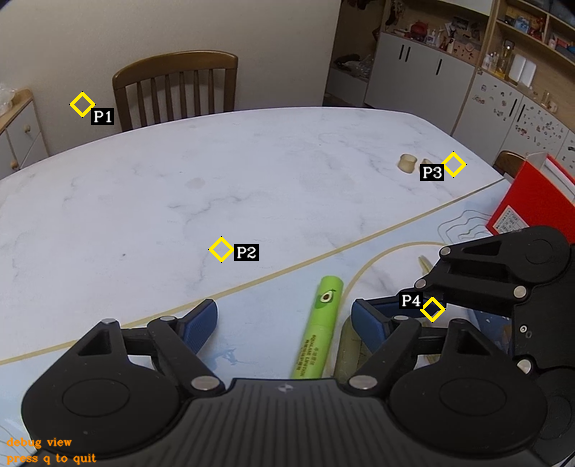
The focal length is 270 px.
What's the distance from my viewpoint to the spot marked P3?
It's roughly 39.1 centimetres from the lens.
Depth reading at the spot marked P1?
Its depth is about 67.2 centimetres.
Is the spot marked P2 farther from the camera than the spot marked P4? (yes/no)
yes
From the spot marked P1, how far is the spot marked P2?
Just about 96.1 centimetres.
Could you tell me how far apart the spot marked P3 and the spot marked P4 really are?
Roughly 37.3 centimetres.
